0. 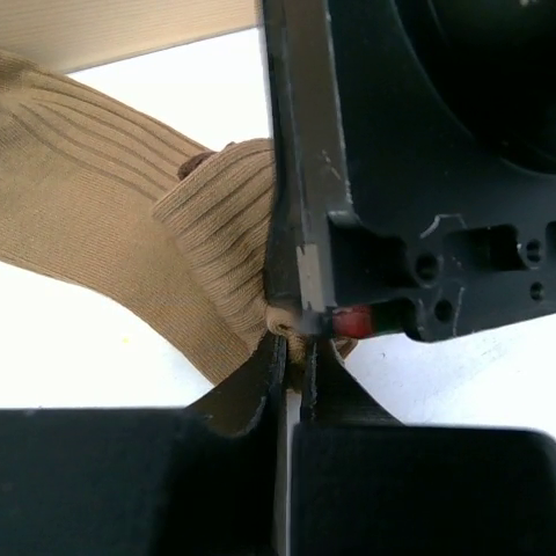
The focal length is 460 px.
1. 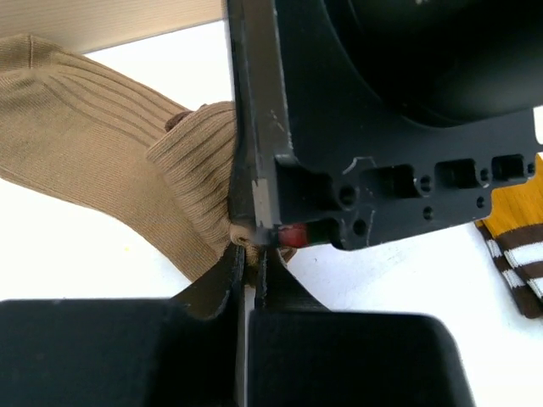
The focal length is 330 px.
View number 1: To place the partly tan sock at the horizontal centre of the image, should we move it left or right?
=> right
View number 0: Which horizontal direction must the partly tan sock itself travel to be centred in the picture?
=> right
